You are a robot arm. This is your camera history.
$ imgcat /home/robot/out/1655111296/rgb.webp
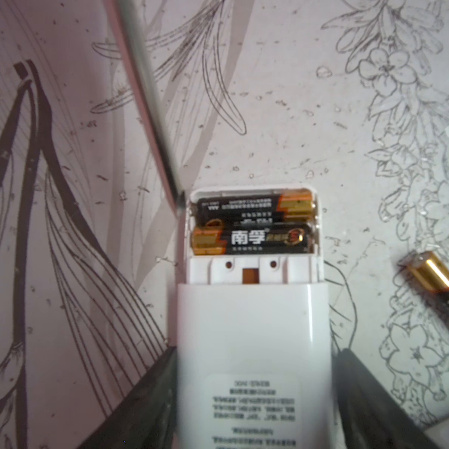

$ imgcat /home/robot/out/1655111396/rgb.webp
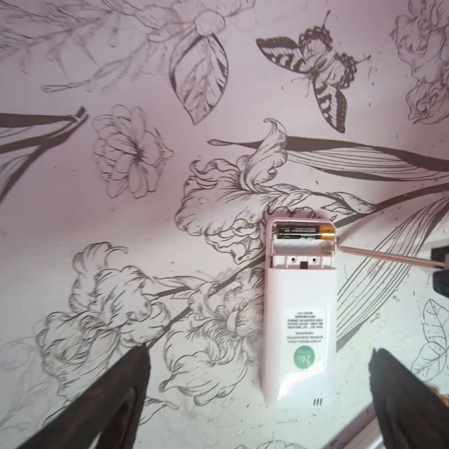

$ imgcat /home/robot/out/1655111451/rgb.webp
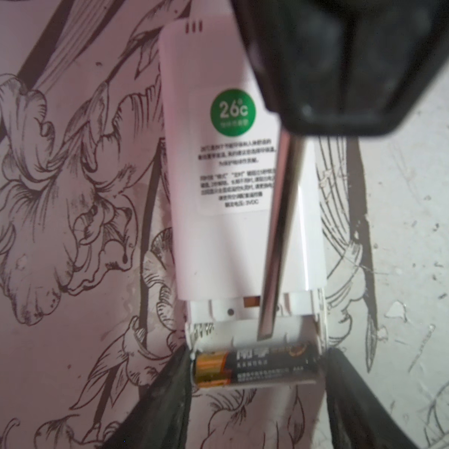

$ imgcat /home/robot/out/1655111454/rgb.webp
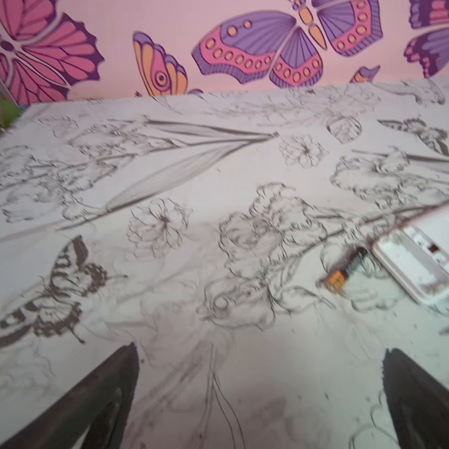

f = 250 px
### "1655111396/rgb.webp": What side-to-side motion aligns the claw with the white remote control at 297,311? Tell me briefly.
Should be 30 millimeters to the right.

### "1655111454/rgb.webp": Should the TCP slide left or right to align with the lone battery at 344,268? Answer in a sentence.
Pretty sure it's right.

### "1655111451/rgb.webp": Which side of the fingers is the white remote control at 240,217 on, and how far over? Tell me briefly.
Best guess: 5 millimeters to the left.

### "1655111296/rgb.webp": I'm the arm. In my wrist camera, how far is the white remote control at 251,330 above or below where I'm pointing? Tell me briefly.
21 millimeters up.

